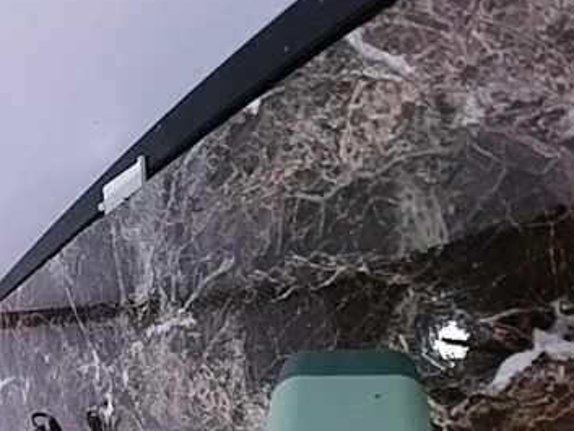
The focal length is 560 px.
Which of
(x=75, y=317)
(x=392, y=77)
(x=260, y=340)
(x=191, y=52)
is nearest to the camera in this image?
(x=392, y=77)

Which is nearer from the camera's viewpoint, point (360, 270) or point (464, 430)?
point (464, 430)

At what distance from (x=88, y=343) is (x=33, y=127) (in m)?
0.133

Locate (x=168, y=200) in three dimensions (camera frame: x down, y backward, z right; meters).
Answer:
(-0.006, -0.227, -0.049)

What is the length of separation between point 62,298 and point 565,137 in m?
0.331

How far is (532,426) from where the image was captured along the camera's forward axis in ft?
0.350

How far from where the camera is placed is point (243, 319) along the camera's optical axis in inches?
7.37

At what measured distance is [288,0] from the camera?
187mm

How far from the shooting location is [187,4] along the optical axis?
181 mm

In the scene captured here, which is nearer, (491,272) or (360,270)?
(491,272)

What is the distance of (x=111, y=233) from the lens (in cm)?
27.8

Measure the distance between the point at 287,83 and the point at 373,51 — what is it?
0.036m

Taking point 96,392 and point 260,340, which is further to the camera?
point 96,392

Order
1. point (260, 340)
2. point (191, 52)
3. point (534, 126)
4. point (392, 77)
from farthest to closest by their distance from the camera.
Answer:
point (191, 52), point (260, 340), point (392, 77), point (534, 126)

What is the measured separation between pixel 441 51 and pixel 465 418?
87mm

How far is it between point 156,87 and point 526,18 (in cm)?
17.0

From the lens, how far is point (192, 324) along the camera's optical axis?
0.214 meters

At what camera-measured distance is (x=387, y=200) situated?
138mm

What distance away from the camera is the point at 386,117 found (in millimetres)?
138

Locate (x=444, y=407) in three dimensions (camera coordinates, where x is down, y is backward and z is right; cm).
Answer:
(4.6, -12.5, 3.7)

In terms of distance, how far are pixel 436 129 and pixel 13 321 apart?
1.579 feet

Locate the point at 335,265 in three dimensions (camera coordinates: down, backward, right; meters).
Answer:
(0.014, -0.153, 0.013)

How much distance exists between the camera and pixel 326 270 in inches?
6.13
